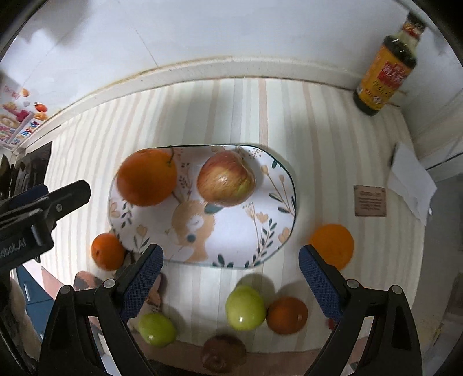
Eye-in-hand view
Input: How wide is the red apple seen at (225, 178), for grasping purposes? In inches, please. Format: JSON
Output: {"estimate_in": 2.4}
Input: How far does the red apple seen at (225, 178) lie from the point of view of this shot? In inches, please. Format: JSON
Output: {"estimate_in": 7.2}
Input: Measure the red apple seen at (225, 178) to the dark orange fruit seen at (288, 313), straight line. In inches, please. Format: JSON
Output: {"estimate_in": 6.8}
